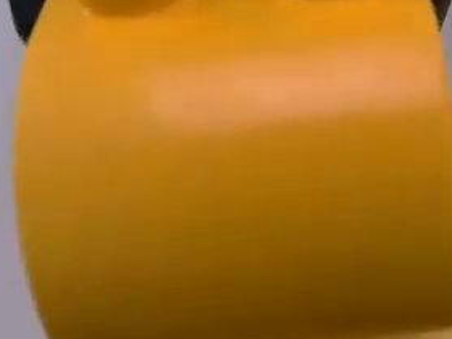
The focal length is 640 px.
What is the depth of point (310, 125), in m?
0.046
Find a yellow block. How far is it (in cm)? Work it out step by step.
Location: (241, 146)
Edge pixels: (17, 111), (444, 69)
Size in pixels = √((444 − 17)² + (111 − 69)²) = 429 px
Real size ≈ 3.3 cm
Depth = focal length × real size ÷ size in pixels = 640 × 3.3 ÷ 429 = 4.9 cm
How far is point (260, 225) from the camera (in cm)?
4.5
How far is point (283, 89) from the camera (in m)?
0.047
